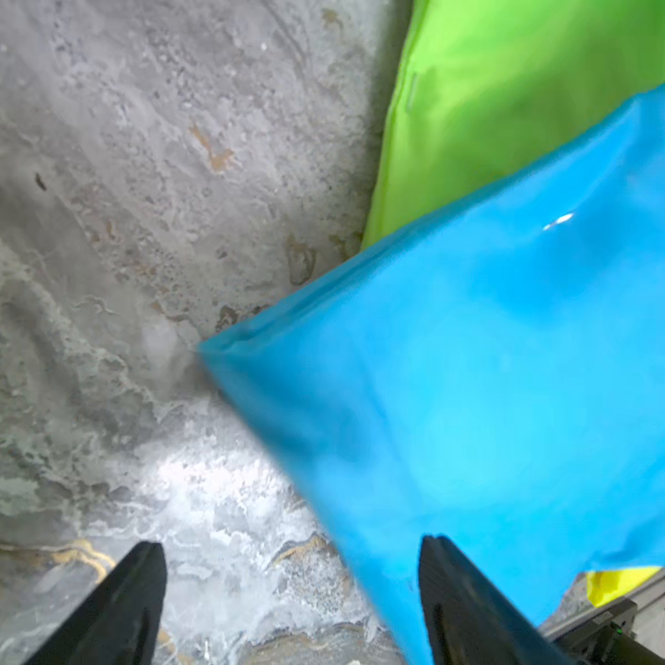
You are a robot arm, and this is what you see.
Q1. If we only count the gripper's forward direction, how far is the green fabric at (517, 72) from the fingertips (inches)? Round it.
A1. 4

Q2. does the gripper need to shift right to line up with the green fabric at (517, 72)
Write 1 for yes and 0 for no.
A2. 1

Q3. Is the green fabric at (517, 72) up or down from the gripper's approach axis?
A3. up

